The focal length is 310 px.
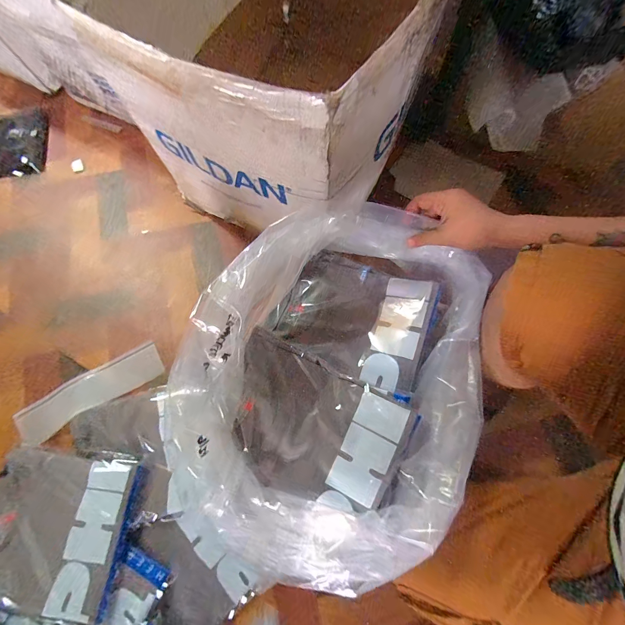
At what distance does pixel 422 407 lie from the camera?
1.577 ft

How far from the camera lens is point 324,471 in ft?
1.56

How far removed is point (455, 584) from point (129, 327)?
2.413 feet

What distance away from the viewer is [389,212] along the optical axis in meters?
0.44

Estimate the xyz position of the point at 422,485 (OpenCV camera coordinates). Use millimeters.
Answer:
(152, 240, 432)

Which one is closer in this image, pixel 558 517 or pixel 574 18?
pixel 558 517

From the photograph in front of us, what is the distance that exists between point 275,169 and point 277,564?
1.690 ft

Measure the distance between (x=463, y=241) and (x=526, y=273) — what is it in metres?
0.13

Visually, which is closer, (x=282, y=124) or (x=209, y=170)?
(x=282, y=124)

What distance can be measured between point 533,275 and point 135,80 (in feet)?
1.81

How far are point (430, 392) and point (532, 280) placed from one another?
0.24m

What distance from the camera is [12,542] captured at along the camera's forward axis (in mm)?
520

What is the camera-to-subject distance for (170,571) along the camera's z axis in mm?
519

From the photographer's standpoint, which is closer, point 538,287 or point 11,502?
point 538,287

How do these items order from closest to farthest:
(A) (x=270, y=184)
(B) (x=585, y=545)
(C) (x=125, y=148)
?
(B) (x=585, y=545), (A) (x=270, y=184), (C) (x=125, y=148)

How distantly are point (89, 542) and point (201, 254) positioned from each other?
0.57 m

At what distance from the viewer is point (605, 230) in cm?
32.7

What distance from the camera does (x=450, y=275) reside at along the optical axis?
489 millimetres

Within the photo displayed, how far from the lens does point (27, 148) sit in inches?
31.58

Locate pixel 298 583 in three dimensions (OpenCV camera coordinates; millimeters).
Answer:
(-15, 300, 345)

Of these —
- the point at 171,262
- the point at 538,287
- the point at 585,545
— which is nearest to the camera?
the point at 538,287

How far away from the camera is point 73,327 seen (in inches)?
27.38

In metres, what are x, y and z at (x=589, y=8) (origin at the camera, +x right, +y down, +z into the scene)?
(0.483, -0.530, 0.543)
